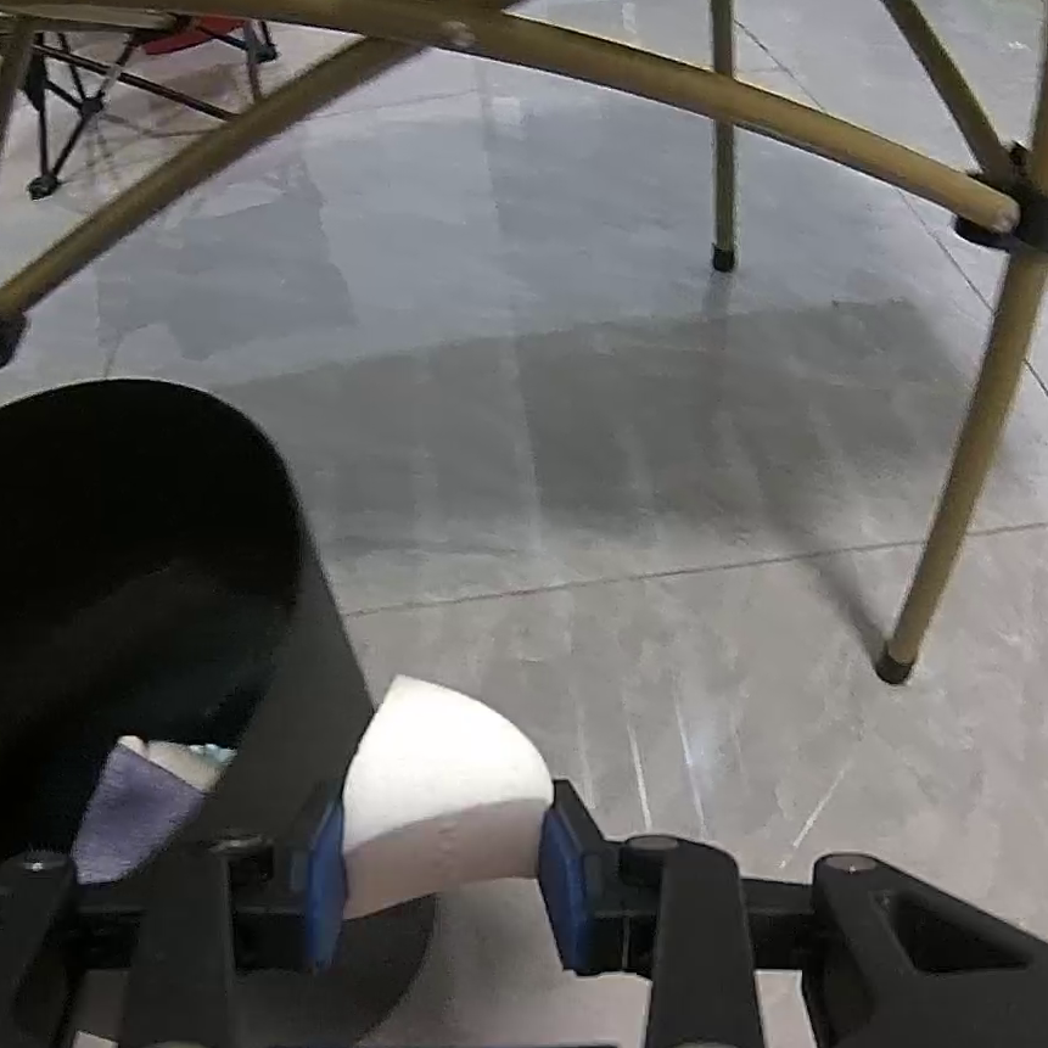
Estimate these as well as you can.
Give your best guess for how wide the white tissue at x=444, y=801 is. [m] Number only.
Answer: 0.032
